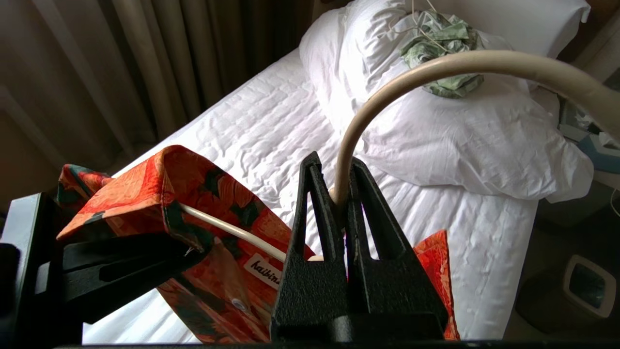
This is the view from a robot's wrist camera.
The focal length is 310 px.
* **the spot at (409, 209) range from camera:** 0.98 m
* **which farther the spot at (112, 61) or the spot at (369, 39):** the spot at (112, 61)
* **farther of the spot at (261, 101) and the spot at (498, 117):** the spot at (261, 101)
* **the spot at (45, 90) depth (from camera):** 1.40 m
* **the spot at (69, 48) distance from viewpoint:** 1.39 m
